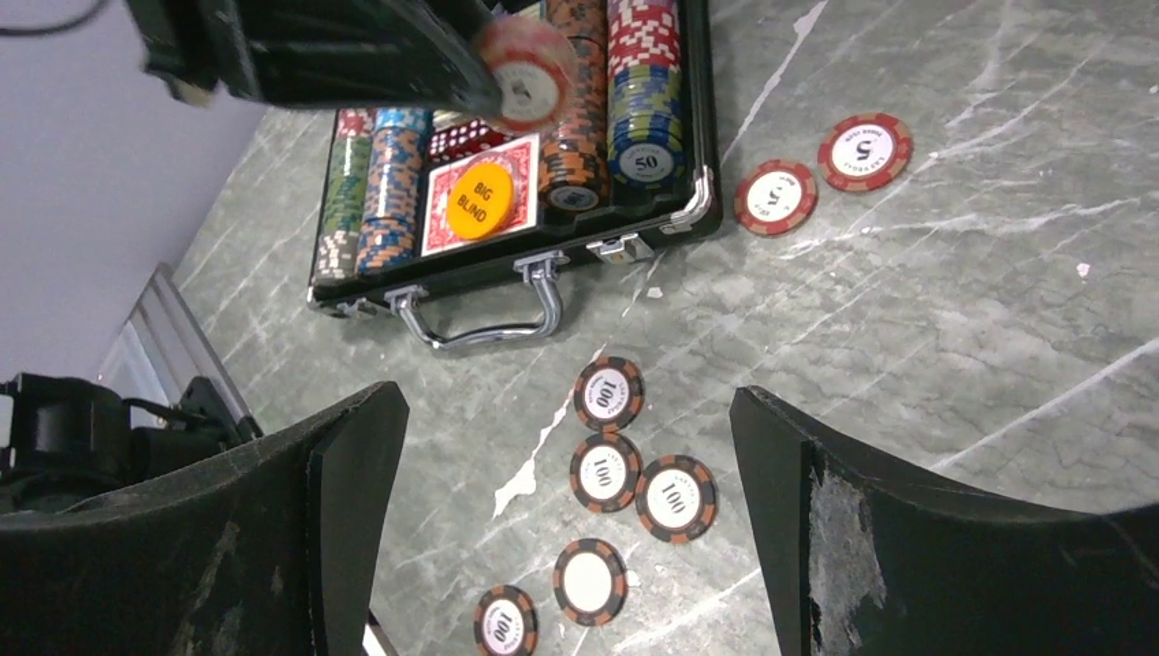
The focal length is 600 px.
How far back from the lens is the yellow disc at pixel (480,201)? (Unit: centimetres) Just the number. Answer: 35.0
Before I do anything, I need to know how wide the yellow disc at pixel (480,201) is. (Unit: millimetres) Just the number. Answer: 49
